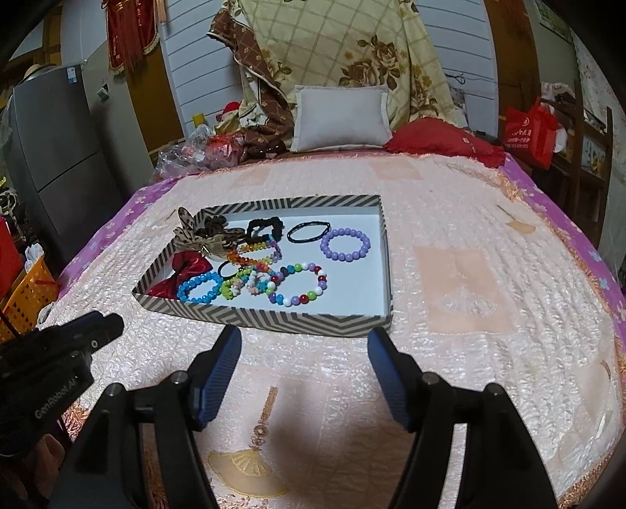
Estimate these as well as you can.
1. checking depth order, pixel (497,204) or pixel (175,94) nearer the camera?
Pixel (497,204).
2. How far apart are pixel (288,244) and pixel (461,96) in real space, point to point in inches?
Approx. 47.2in.
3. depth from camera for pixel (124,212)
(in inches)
Approx. 26.1in.
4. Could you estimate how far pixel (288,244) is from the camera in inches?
Approx. 13.6in.
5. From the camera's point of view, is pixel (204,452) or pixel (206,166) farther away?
Pixel (206,166).
